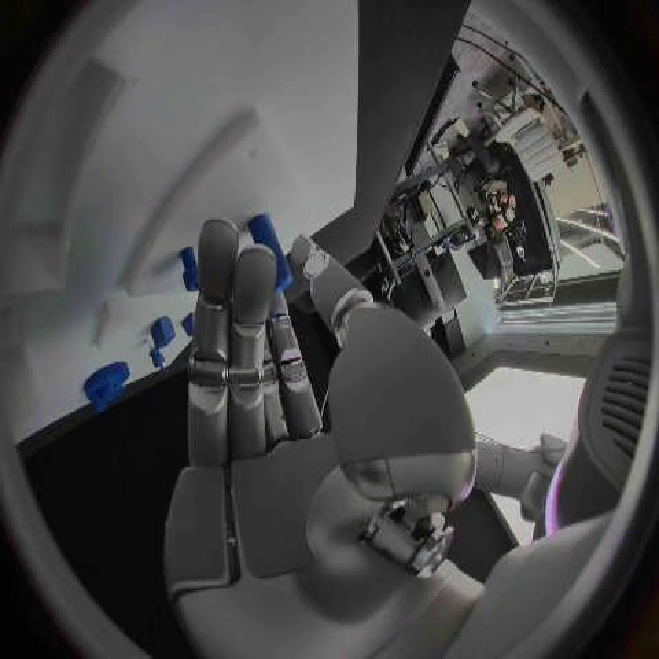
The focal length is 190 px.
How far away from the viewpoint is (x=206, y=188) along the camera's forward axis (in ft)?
0.210

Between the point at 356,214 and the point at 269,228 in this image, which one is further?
the point at 356,214

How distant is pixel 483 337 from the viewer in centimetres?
289.3

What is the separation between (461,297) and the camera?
111.6 centimetres

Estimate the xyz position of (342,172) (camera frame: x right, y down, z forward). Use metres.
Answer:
(0.014, -0.097, 0.124)

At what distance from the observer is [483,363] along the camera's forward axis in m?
2.431

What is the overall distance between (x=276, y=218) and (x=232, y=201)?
0.167 ft

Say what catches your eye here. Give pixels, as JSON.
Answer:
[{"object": "board", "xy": [206, 110]}]

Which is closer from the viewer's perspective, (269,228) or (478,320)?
(269,228)

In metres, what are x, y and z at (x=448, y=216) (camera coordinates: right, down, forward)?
(2.031, -1.487, 2.433)

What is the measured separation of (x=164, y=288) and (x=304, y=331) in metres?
2.643

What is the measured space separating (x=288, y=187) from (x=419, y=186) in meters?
1.242

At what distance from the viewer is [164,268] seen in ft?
0.280

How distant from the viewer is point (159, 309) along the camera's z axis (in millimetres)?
117

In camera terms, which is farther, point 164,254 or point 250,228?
point 250,228

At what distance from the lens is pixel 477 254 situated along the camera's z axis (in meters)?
2.260

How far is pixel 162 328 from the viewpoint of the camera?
12.1 cm

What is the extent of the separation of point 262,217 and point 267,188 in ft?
0.058
